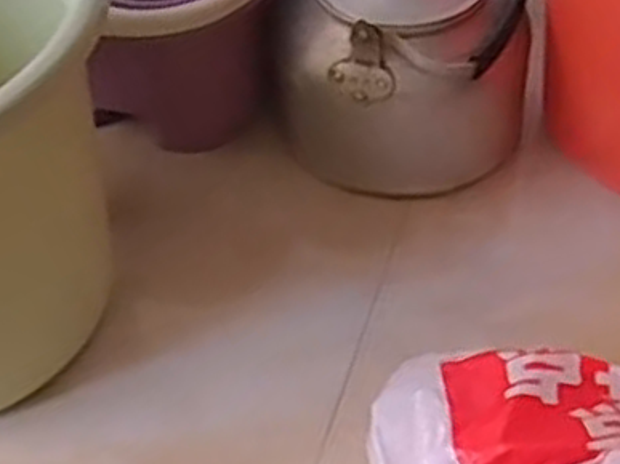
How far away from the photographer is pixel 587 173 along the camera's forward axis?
102.1 centimetres

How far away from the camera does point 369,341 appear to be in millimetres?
907

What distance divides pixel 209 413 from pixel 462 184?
32.6 cm

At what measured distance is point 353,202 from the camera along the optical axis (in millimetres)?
1011

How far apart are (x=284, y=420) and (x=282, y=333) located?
91 mm

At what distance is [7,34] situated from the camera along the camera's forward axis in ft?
3.14

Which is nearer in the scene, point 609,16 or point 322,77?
point 609,16

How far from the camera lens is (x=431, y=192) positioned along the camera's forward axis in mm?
1004

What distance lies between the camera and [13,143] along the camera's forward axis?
2.515ft

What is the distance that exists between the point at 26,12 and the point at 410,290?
0.42 m

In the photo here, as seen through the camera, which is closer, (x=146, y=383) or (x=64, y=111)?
(x=64, y=111)

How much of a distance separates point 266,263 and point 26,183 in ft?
0.87

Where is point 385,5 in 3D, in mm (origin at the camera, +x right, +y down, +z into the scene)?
(68, -203, 925)

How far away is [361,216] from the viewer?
1002mm

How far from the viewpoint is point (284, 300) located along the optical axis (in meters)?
0.96

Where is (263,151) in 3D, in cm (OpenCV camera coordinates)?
(-4.5, -8.0, 103.8)

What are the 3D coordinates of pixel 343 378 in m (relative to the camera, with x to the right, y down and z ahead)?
(0.029, 0.120, 0.884)

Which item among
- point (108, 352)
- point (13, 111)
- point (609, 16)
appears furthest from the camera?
point (108, 352)

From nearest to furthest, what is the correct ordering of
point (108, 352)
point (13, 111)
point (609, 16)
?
1. point (13, 111)
2. point (609, 16)
3. point (108, 352)

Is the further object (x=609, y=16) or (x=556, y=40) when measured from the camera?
(x=556, y=40)

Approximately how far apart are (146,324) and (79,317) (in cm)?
7.6

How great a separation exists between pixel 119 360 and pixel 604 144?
477 millimetres

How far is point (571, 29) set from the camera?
89.5cm
